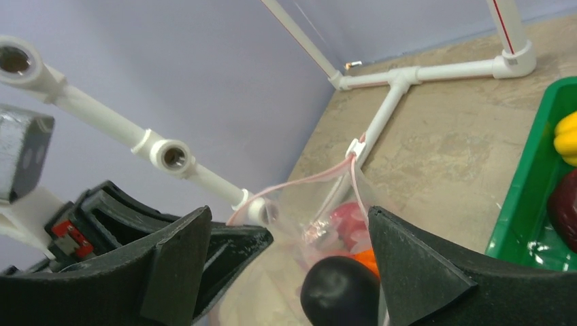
Prompt: What distance separates the purple eggplant @ (338, 292) from the camera? Roughly is fine. Reply in plain English.
Response: The z-distance from the camera to the purple eggplant @ (338, 292) is 258 millimetres.

Prompt: Is the spot at (505, 142) nearer to the camera than the spot at (267, 66), or the other way round? Reply in plain English.
Response: Out of the spot at (267, 66) and the spot at (505, 142), closest to the camera is the spot at (505, 142).

Prompt: Looking at this photo, what's the depth of the spot at (92, 255)? Roughly is fine. Reply in plain English.
Response: The spot at (92, 255) has a depth from the camera of 150 millimetres.

Prompt: Judge whether the spot at (185, 28) lies more than 700 millimetres away from the camera.
Response: no

Prompt: Depth of the spot at (247, 101) from the viewer? Roughly is fine. Reply in plain English.
Response: The distance between the lens and the spot at (247, 101) is 639 millimetres.

Prompt: Who's farther from the camera here, the spot at (508, 53) or the spot at (43, 219)? Reply in plain English.
Response: In terms of distance to the camera, between the spot at (508, 53) and the spot at (43, 219) the larger belongs to the spot at (508, 53).

